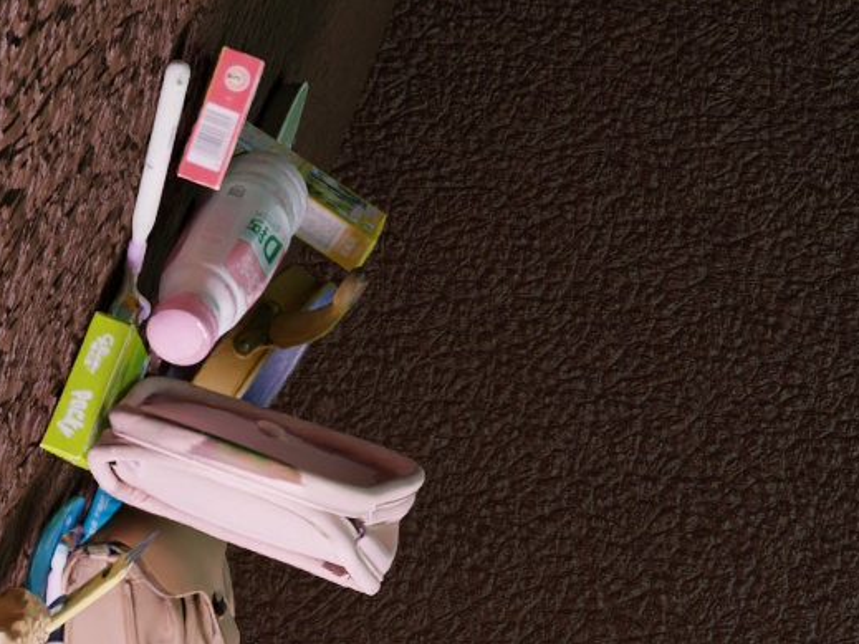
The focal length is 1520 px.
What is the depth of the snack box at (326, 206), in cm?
109.3
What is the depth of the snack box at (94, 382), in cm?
93.7
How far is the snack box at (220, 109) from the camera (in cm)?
91.3
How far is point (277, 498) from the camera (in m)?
0.843
